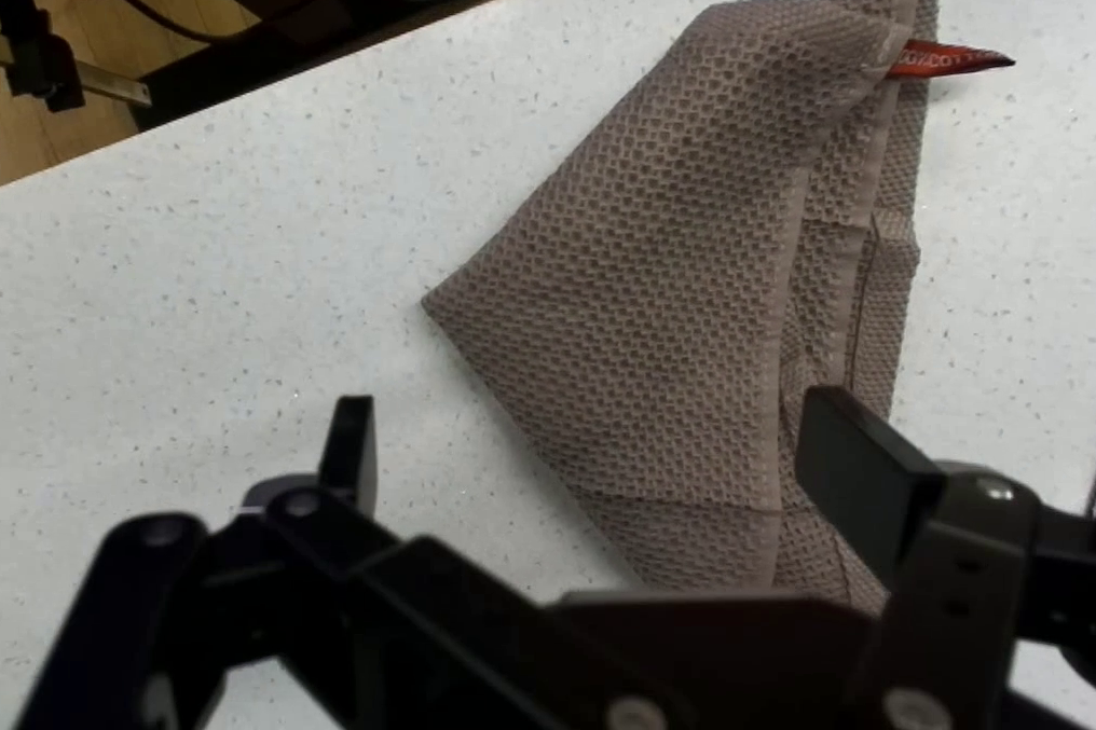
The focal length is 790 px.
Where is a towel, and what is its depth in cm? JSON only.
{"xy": [660, 277], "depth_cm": 32.0}
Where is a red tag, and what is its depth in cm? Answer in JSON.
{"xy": [946, 60], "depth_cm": 29.7}
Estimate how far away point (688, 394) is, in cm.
33.3
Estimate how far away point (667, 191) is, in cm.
30.5
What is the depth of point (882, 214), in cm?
31.6
